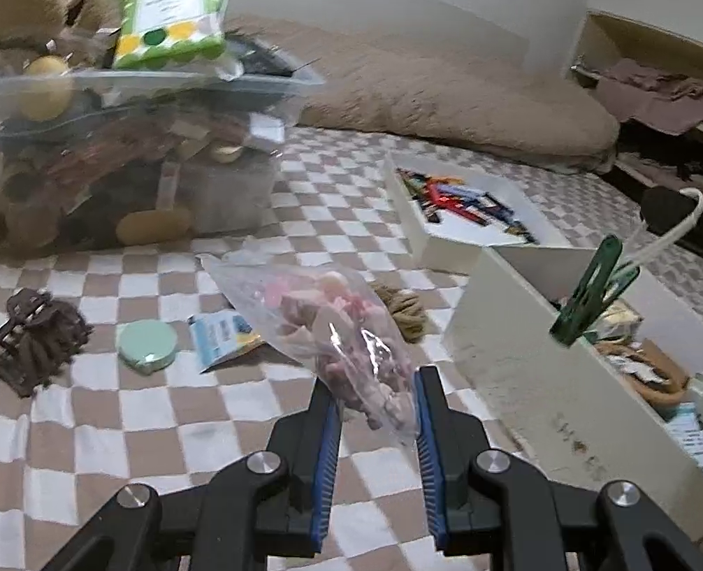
Of the surface at (349, 93) and the surface at (119, 59), the more remote from the camera is the surface at (349, 93).
From the lens, the surface at (268, 351) is about 36 cm away.
Comparing the surface at (435, 183) with the surface at (124, 55), the nearer to the camera is the surface at (124, 55).
Along the camera's viewing axis, the surface at (63, 143) is 32 cm out.
